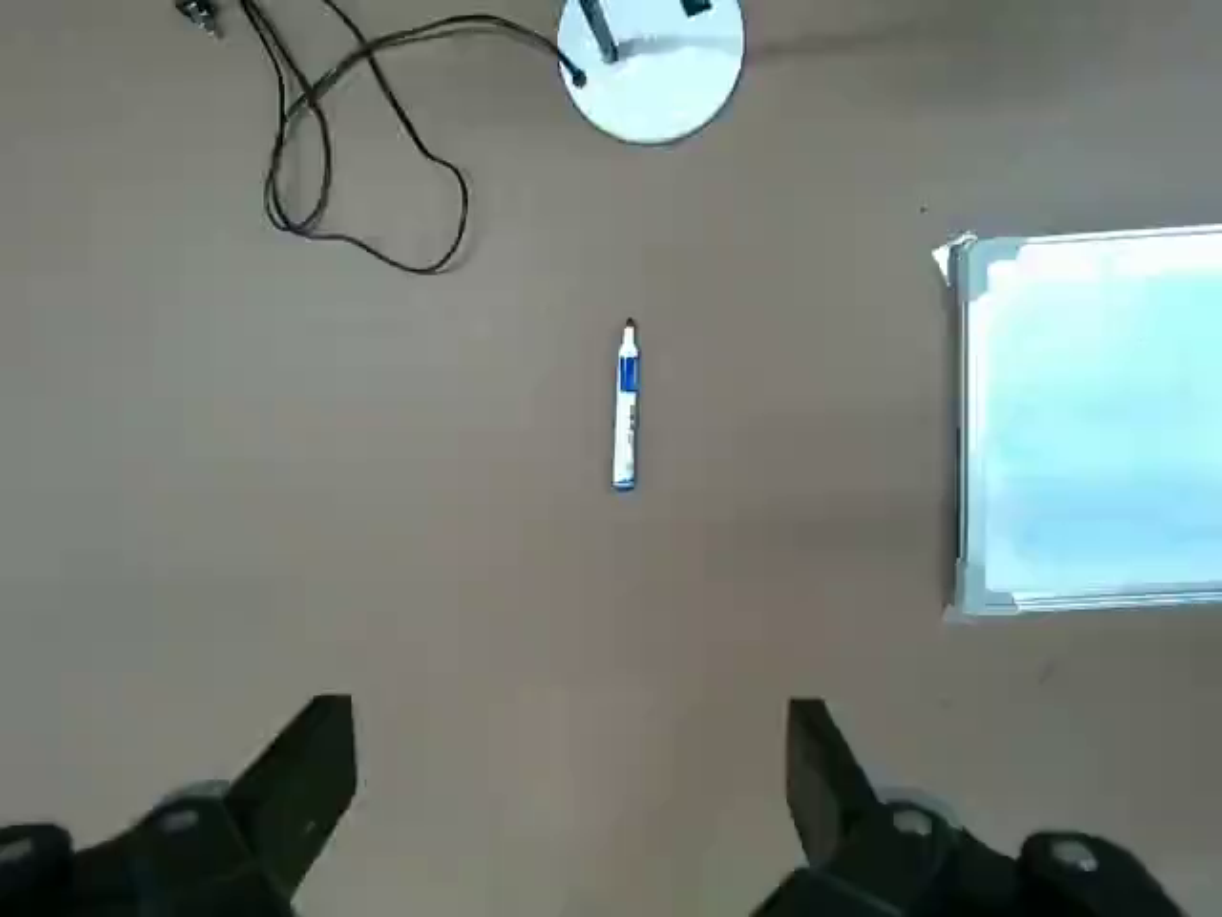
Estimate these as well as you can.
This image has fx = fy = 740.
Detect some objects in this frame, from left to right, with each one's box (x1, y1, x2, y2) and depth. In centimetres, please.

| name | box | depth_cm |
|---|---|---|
| black cable | [239, 0, 586, 275] | 57.6 |
| white round stand base | [558, 0, 745, 143] | 54.9 |
| blue and white marker | [613, 319, 640, 491] | 58.9 |
| small whiteboard | [951, 227, 1222, 615] | 56.7 |

